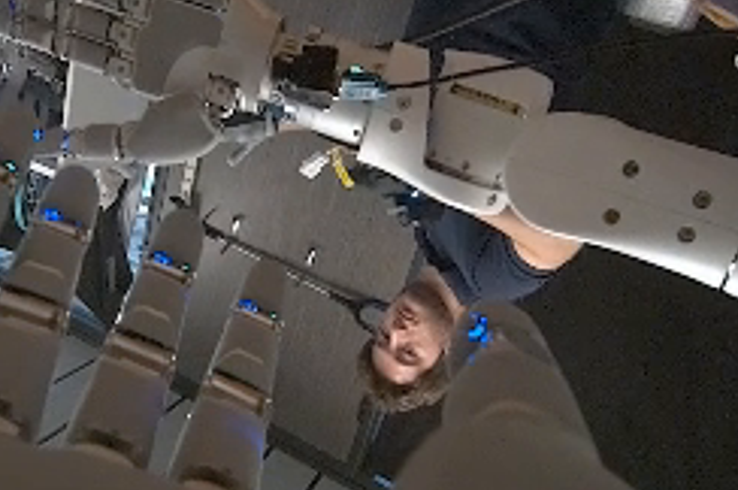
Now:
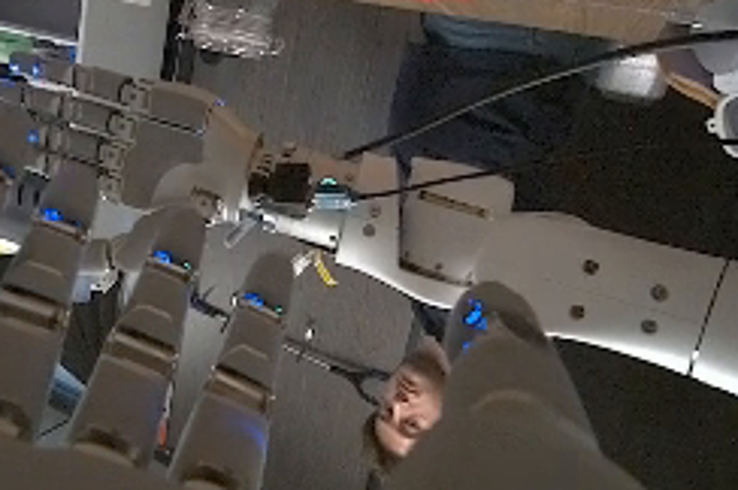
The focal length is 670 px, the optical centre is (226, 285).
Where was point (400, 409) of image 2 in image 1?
[398, 337]
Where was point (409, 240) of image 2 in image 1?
[437, 137]
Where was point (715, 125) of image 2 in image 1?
out of view
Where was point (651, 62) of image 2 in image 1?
out of view
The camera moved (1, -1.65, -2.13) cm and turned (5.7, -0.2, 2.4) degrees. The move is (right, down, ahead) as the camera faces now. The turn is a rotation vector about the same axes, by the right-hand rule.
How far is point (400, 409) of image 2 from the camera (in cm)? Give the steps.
Match in image 1: (398, 337)
Lens distortion: small, but non-square pixels can throw off triangulation
Estimated depth ~ 143.9 cm
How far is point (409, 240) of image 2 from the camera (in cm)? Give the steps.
Match in image 1: (437, 137)
Lens distortion: small, but non-square pixels can throw off triangulation
Estimated depth ~ 40.4 cm
